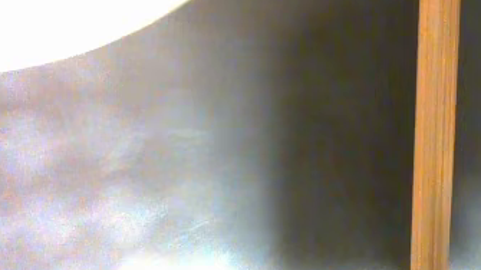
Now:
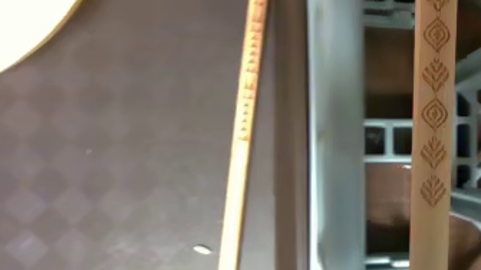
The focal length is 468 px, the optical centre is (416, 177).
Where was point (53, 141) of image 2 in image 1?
[214, 76]
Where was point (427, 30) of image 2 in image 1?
moved
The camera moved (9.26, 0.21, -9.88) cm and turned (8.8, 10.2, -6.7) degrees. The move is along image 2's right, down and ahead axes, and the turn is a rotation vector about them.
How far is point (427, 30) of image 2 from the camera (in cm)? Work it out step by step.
In image 1: it moved, so can't triangulate
Depth ≈ 8.4 cm
